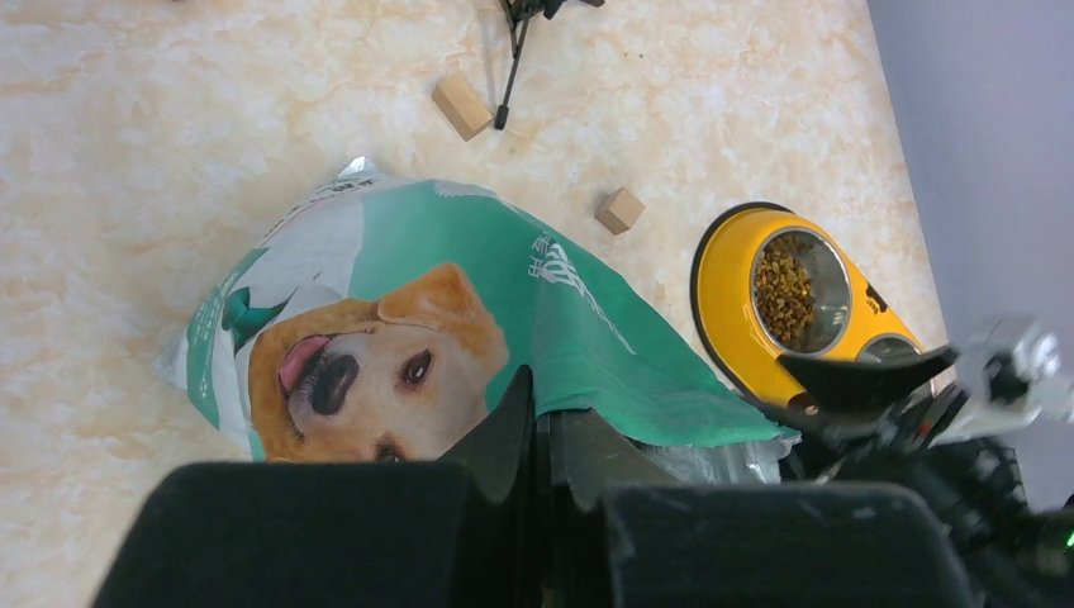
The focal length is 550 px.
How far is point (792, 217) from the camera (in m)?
0.585
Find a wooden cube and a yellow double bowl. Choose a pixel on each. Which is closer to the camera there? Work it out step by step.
Wooden cube: pixel (456, 100), depth ≈ 47.7 cm
Yellow double bowl: pixel (855, 329), depth ≈ 59.5 cm
Comparison: 47.7 < 59.5
Closer to the camera: wooden cube
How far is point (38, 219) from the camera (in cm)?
37.9
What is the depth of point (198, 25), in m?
0.429
